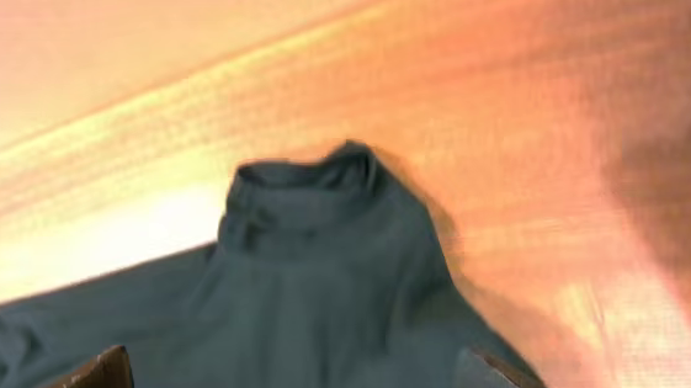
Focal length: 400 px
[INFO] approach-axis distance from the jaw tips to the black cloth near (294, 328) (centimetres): 19
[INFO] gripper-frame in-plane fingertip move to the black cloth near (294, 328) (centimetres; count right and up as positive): [-1, -14]
